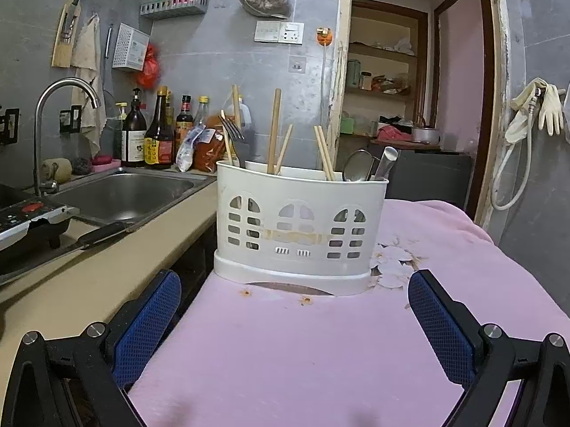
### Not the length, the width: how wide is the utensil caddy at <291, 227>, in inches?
Around 7 in, I'd say.

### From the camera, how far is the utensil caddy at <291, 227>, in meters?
About 0.27 m.

